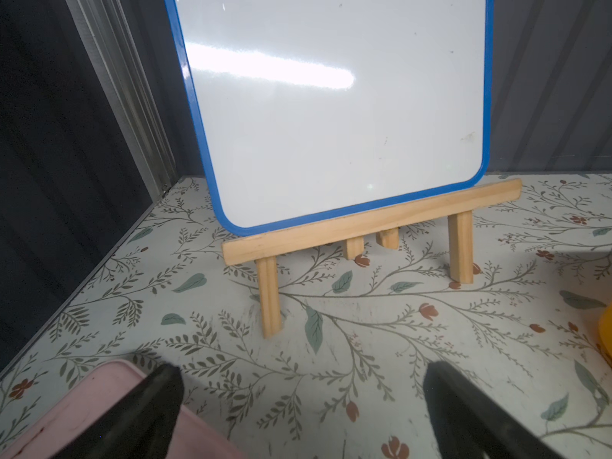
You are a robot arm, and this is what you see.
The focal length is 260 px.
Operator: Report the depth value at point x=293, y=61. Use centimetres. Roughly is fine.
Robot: roughly 16 cm
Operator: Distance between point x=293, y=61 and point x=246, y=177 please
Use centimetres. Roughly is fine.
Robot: roughly 7 cm
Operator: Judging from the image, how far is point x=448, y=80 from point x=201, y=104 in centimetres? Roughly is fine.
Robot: roughly 17 cm
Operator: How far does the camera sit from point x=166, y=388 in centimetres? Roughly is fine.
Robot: roughly 8 cm
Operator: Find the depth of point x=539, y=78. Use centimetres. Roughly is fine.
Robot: roughly 36 cm
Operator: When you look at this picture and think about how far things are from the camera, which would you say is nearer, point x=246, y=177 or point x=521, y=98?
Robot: point x=246, y=177
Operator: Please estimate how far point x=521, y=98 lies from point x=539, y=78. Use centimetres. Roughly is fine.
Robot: roughly 3 cm
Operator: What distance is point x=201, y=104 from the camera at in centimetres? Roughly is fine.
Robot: roughly 15 cm
